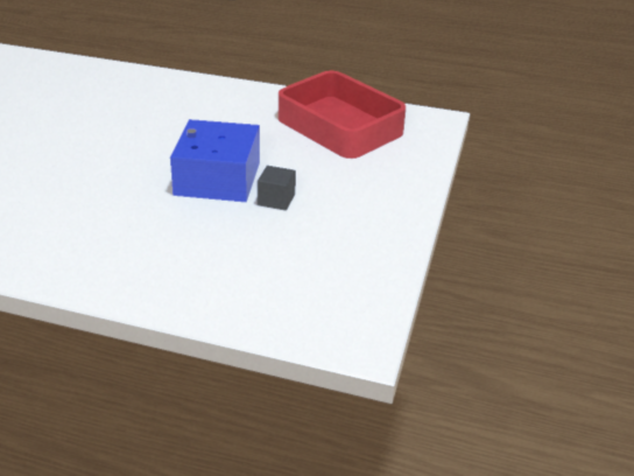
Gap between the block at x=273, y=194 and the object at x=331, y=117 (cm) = 11.8
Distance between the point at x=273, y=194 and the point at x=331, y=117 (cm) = 26.0
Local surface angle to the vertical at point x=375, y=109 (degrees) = 1
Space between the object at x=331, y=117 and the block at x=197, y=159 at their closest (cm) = 9.8
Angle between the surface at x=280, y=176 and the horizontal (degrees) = 0
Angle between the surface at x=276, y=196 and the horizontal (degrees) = 90
